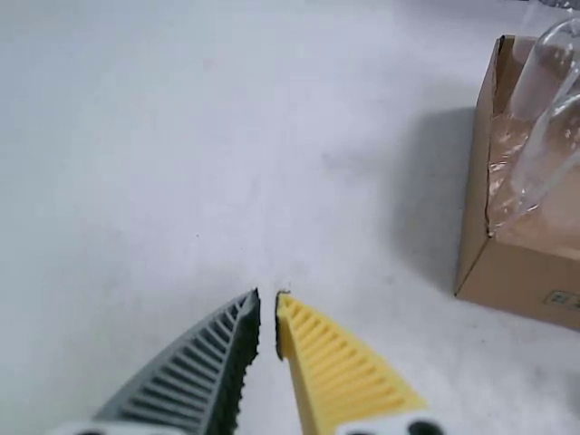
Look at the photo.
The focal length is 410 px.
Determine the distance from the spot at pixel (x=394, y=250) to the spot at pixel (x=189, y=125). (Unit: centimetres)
15.1cm
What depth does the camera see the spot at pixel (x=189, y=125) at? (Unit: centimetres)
26.4cm
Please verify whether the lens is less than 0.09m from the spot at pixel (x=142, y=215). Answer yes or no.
No
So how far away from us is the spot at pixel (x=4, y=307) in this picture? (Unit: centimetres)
19.5cm
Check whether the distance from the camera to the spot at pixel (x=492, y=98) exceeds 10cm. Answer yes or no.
Yes
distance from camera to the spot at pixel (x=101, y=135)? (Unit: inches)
10.3in
